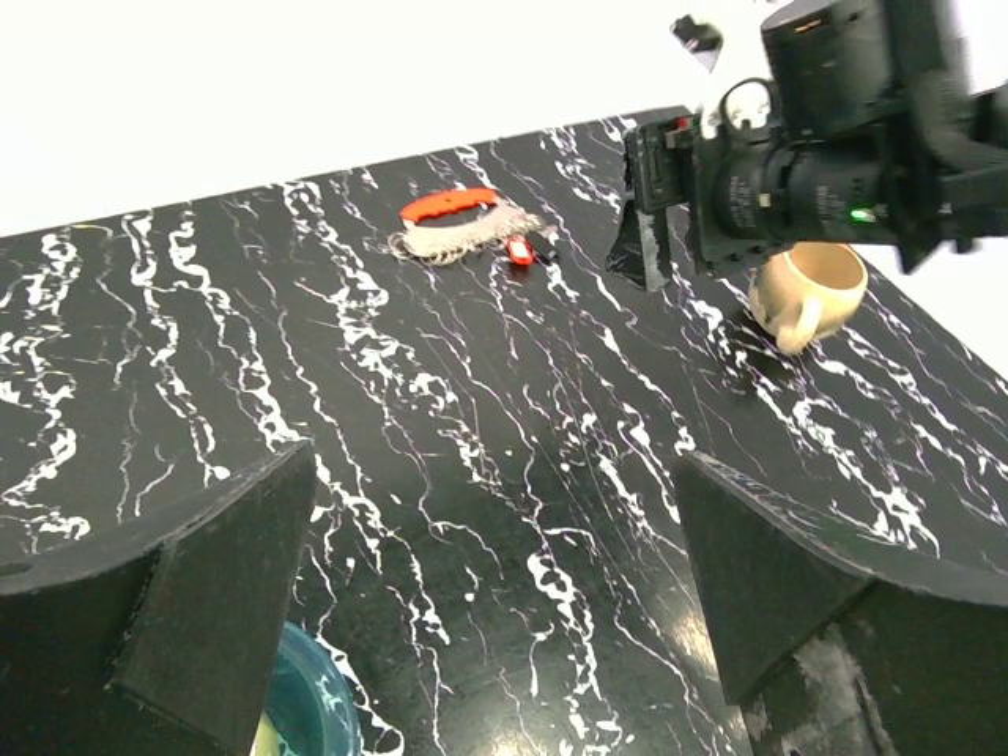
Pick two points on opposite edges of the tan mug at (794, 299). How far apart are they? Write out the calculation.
Real size ≈ 11.0 cm
Endpoints: (757, 319), (861, 264)
Apparent size = √((861 - 757)² + (319 - 264)²) = 118 px
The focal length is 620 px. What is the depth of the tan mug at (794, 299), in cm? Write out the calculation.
Distance from the camera = focal length × real size / apparent size = 620 × 11.0 / 118 = 57.8 cm
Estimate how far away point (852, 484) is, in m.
0.55
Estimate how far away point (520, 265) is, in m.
0.66
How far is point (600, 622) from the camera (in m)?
0.45
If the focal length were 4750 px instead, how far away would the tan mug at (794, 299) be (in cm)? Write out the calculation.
Distance from the camera = focal length × real size / apparent size = 4750 × 11.0 / 118 = 442.8 cm
